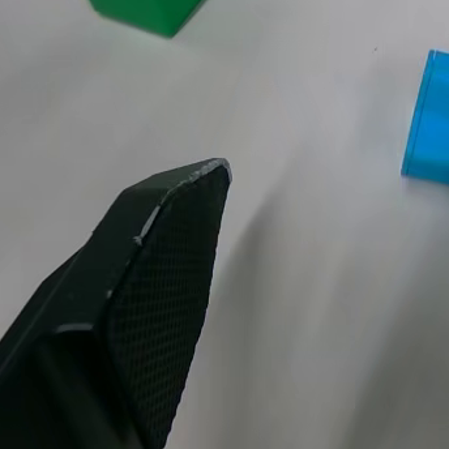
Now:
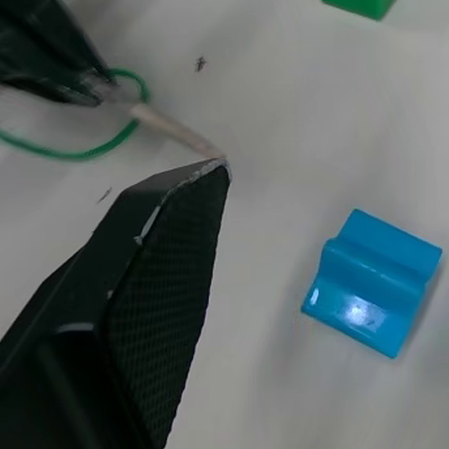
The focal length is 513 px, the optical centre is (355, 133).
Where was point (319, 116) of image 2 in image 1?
[57, 170]
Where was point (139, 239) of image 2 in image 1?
on the gripper
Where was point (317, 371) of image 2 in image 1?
out of view
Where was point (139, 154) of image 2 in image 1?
out of view
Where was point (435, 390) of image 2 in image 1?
out of view
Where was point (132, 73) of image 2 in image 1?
out of view
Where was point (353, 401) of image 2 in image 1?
out of view
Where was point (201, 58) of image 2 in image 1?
out of view
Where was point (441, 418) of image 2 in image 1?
out of view
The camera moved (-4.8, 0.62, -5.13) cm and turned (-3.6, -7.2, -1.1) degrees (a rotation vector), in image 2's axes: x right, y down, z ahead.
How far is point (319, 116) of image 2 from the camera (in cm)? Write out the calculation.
Match in image 1: (57, 170)
Lens distortion: small
Without the rotation = (57, 170) rotated by (3.6, 7.2, 1.1) degrees = (138, 132)
Shift in x = 138 − 319 = -181 px
Pixels from centre = 138 − 355 = -217 px
Depth = (focal length × move right − pixels from centre × move ahead) ÷ shift = (513 × (-4.8) − (-217) × (-5.13)) ÷ (-181) = (-2462.4 − 1113.21) ÷ (-181) = -3575.61 ÷ (-181) = 19.8 cm
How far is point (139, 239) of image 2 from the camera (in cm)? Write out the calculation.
Match in image 1: it moves with the camera, so can't triangulate
Depth ≈ 6.5 cm
